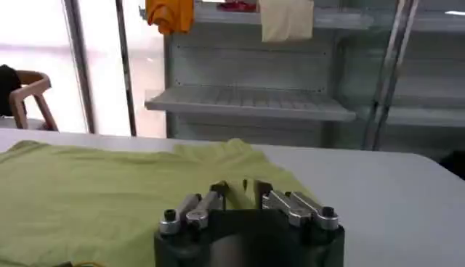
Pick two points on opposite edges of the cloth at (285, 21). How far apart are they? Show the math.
Actual size ≈ 19.4 cm
Edges: (261, 21), (312, 21)
Size in the image = 312 − 261 = 51 px
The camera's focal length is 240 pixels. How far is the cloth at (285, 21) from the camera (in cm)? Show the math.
Depth = focal length × actual size / size in the image = 240 × 19.4 / 51 = 91.3 cm
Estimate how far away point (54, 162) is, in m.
0.40
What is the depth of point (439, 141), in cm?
135.7
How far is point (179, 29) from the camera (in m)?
0.93
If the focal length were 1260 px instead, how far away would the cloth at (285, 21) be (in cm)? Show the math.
Depth = focal length × actual size / size in the image = 1260 × 19.4 / 51 = 479.3 cm
